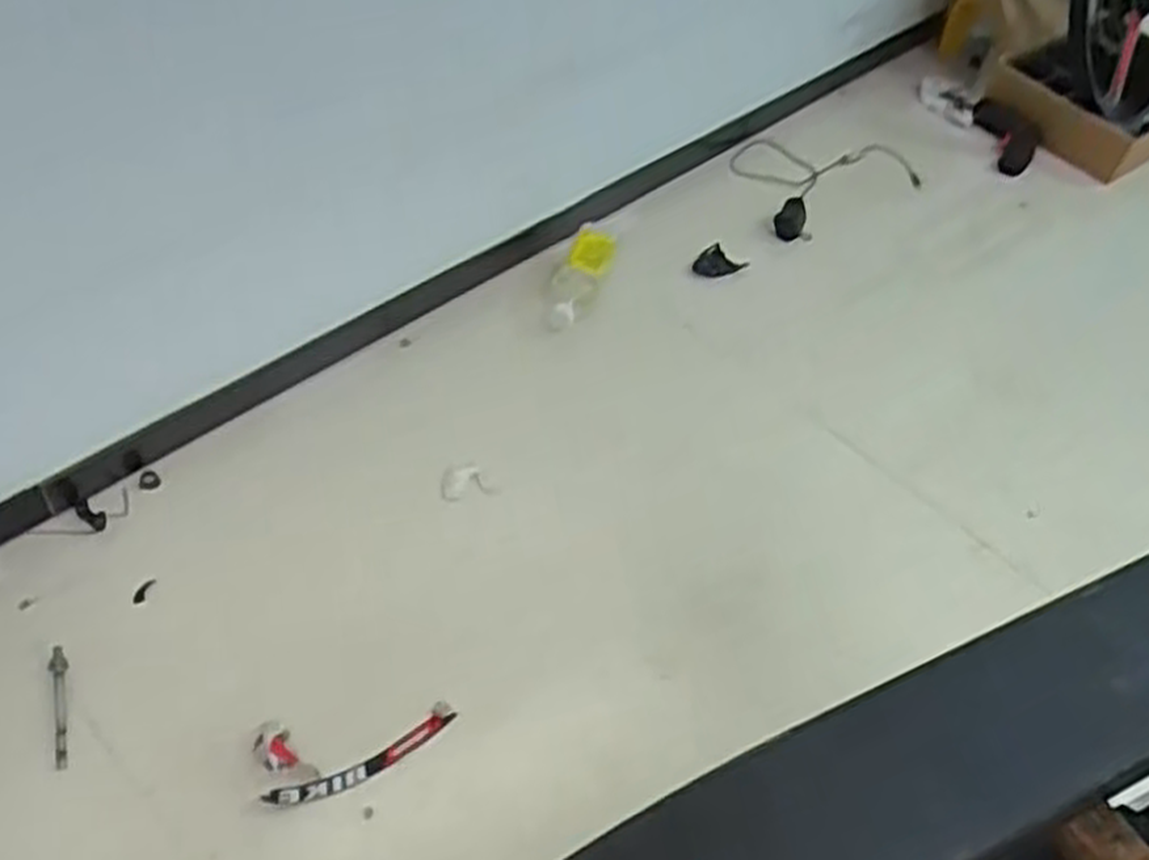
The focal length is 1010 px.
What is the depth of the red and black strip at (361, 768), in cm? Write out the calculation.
Edge pixels: (273, 805), (456, 711)
True size ≈ 17.8 cm
Apparent size = √((456 − 273)² + (805 − 711)²) = 206 px
Distance from the camera = focal length × true size / apparent size = 1010 × 17.8 / 206 = 87.3 cm
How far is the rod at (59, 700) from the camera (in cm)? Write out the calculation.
Edge pixels: (58, 645), (58, 769)
True size ≈ 10.7 cm
Apparent size = 769 − 645 = 124 px
Distance from the camera = focal length × true size / apparent size = 1010 × 10.7 / 124 = 87.2 cm
